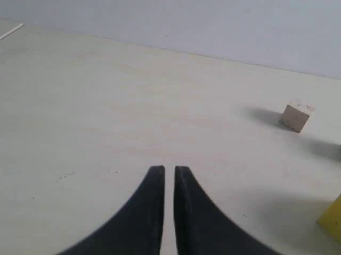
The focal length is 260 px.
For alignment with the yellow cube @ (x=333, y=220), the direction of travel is right.
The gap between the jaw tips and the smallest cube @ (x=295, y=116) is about 39.9 centimeters.
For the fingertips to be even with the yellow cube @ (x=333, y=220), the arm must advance 13.6 centimeters.
